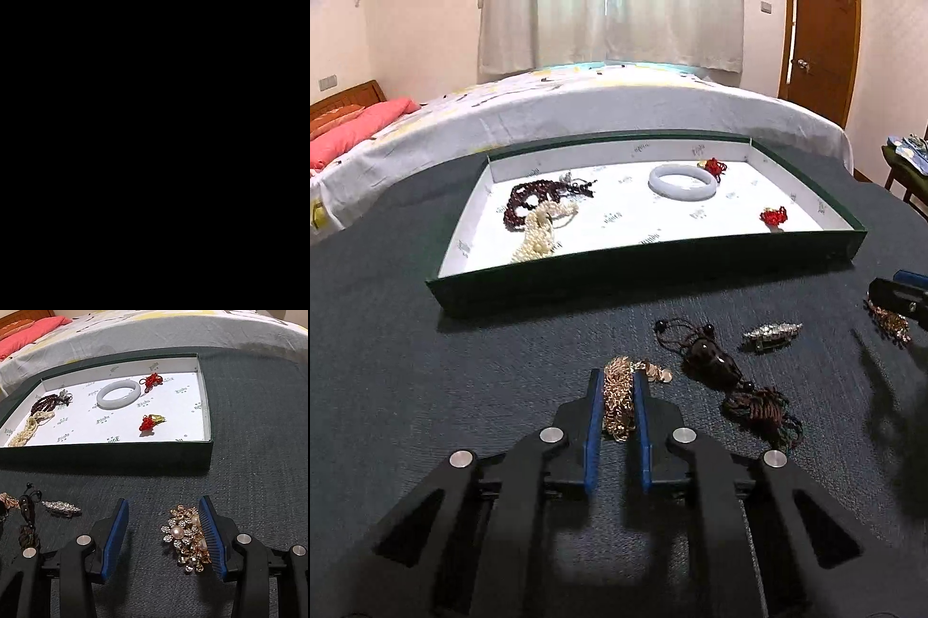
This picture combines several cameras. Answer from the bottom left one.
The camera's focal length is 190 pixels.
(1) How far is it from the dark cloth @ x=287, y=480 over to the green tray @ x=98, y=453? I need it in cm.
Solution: 18.0 centimetres
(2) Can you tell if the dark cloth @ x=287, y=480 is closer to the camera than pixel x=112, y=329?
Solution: yes
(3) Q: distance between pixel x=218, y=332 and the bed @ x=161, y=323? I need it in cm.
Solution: 15.2 centimetres
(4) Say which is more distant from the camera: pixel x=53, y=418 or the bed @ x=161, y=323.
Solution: the bed @ x=161, y=323
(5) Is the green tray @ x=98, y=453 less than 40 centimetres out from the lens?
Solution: yes
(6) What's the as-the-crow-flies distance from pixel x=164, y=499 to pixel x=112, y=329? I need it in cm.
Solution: 52.8 centimetres
